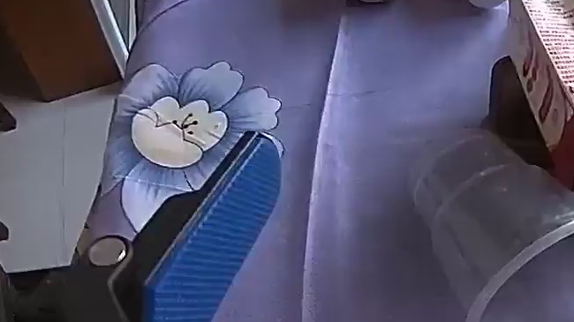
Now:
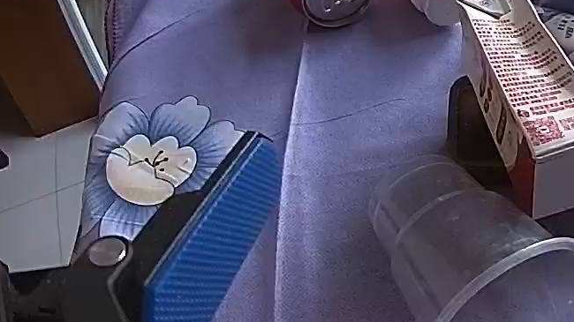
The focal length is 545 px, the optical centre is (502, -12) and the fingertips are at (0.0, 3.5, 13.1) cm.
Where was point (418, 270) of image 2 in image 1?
[460, 243]
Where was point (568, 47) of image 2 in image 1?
out of view
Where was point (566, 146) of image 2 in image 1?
out of view
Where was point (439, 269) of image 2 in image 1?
[481, 242]
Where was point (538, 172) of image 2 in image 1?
out of view
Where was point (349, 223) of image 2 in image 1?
[385, 195]
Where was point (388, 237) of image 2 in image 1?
[428, 210]
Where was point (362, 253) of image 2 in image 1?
[397, 226]
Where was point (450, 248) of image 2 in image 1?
[494, 221]
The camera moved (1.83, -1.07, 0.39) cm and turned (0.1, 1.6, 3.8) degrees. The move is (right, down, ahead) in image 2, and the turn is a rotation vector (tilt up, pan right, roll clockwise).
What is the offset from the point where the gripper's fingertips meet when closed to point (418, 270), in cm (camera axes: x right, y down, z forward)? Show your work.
Match in image 1: (460, 243)
Lens distortion: too large to triangulate
Depth by eye ≈ 18.6 cm
Right of the camera ≈ -3.2 cm
Down from the camera ≈ 10.8 cm
Offset = (right, down, depth) - fingertips = (-3.2, 10.8, 18.6) - (0.0, 3.5, 13.1) = (-3.2, 7.3, 5.5) cm
Between the fingers? no
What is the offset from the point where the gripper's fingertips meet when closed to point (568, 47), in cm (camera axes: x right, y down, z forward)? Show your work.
Match in image 1: out of view, so can't triangulate
Depth by eye ≈ 31.1 cm
Right of the camera = (x - centre x) * depth / focal length = (568 - 502) * 31.1 / 545 = 3.8 cm
Down from the camera = (y - centre y) * depth / focal length = (47 - (-12)) * 31.1 / 545 = 3.4 cm
Offset = (right, down, depth) - fingertips = (3.8, 3.4, 31.1) - (0.0, 3.5, 13.1) = (3.8, -0.1, 18.0) cm
Between the fingers? no
